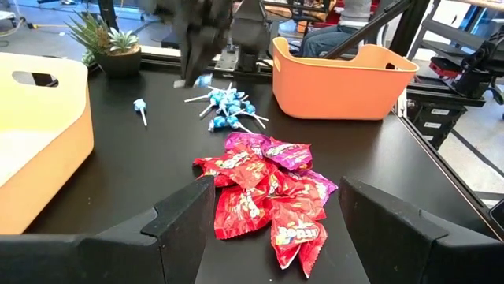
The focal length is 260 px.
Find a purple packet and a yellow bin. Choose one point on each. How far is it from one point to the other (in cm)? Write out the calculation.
Purple packet: pixel (291, 155), depth ≈ 36.6 cm
Yellow bin: pixel (46, 127), depth ≈ 38.0 cm
Difference in the image plane ≈ 37.0 cm
Depth difference = 38.0 − 36.6 = 1.4 cm
Straight-line distance = √(difference in the image plane² + depth difference²) = √(37.0² + 1.4²) = 37.0 cm
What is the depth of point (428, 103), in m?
0.655
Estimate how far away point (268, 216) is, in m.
0.294
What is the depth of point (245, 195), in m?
0.301
